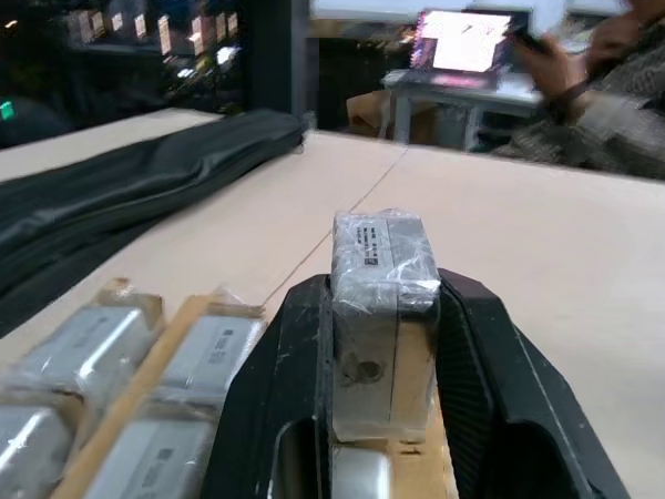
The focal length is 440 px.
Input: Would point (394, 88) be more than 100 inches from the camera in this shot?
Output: no
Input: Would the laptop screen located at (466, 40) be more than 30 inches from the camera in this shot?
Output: yes
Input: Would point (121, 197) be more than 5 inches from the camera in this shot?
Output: yes
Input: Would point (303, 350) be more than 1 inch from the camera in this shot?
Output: yes
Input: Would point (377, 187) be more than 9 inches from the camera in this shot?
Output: yes
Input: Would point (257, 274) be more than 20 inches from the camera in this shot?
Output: no
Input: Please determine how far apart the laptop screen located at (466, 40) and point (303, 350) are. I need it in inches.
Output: That's roughly 56.6 inches.
